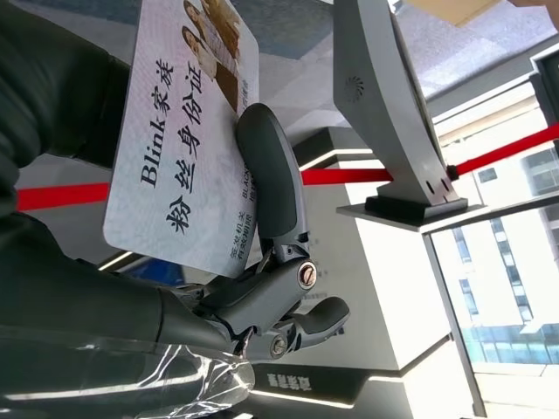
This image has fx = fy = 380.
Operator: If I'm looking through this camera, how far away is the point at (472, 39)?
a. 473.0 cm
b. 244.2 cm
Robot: b
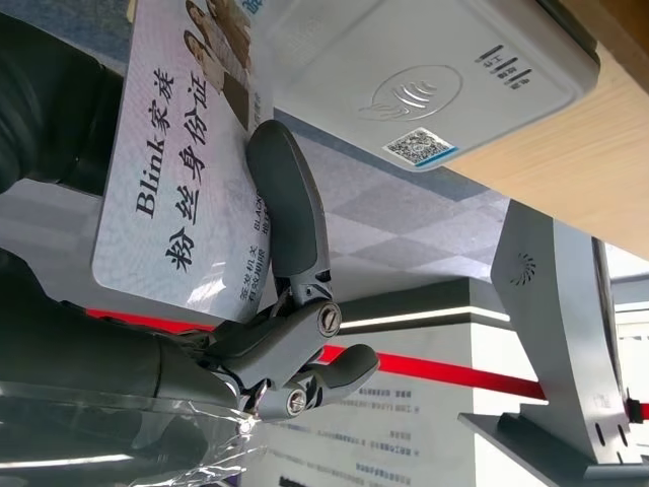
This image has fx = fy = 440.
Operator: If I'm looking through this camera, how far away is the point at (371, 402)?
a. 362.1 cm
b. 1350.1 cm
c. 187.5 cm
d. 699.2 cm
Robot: a
